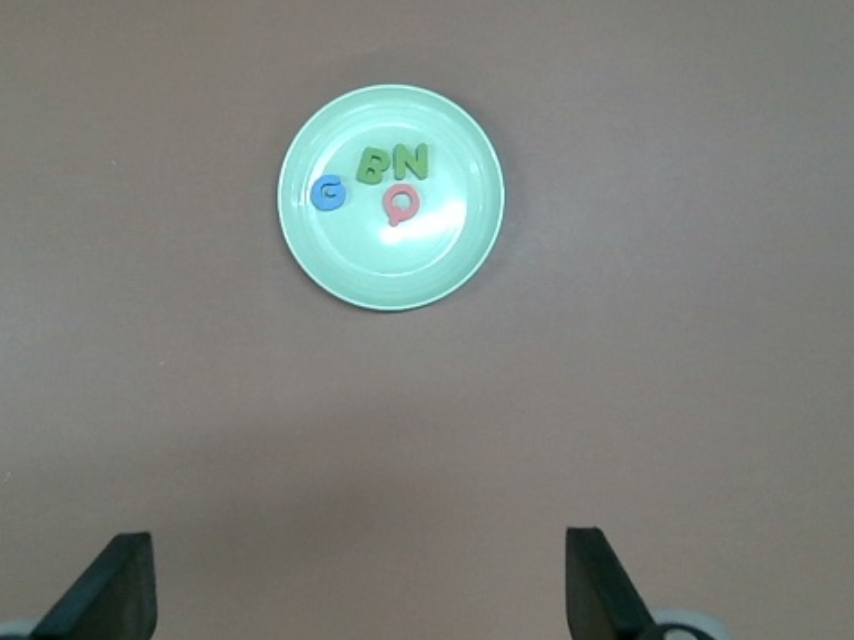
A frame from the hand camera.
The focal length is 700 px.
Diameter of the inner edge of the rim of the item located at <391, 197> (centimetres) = 18 cm
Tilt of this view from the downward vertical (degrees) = 1 degree
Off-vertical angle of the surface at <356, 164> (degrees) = 89 degrees
